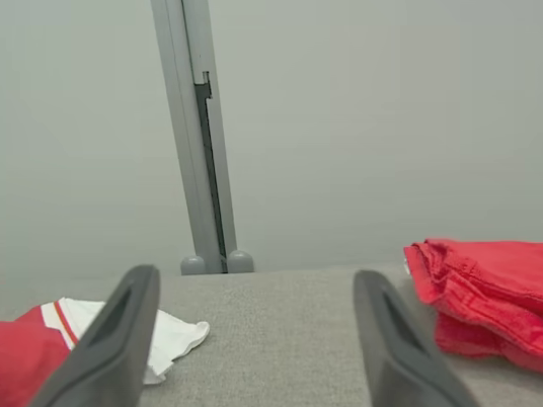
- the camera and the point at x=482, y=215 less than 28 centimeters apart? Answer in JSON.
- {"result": false}
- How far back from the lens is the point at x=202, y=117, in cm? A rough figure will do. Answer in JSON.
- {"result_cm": 65}
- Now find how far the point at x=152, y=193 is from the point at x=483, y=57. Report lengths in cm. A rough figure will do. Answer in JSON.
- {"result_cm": 45}
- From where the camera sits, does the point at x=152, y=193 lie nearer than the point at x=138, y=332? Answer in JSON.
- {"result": false}
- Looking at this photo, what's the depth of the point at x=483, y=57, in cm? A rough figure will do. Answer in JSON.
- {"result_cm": 60}
